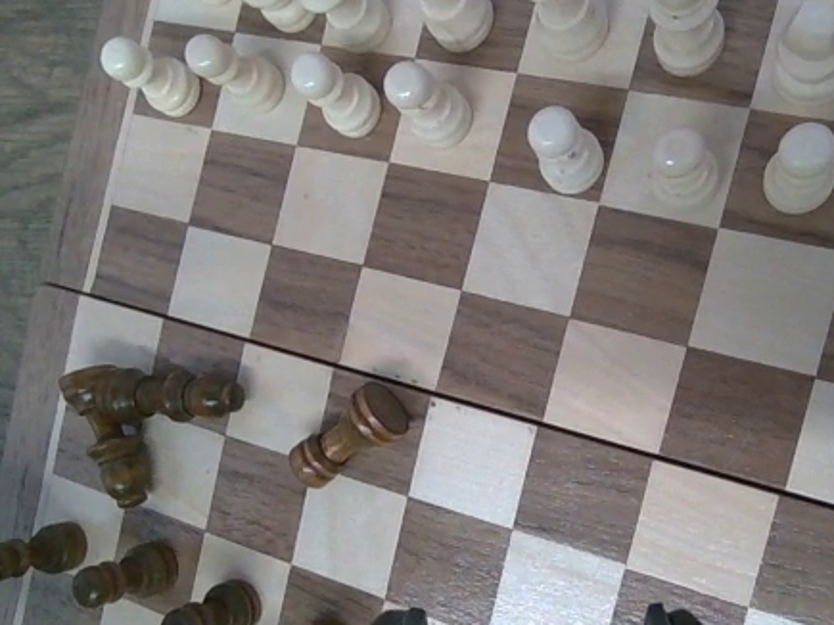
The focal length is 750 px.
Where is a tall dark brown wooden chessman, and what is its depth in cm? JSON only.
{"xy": [374, 422], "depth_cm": 18.9}
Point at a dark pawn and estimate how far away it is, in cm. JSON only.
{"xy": [54, 549], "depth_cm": 22.7}
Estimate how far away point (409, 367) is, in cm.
20.5
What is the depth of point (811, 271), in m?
0.176
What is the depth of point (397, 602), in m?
0.205
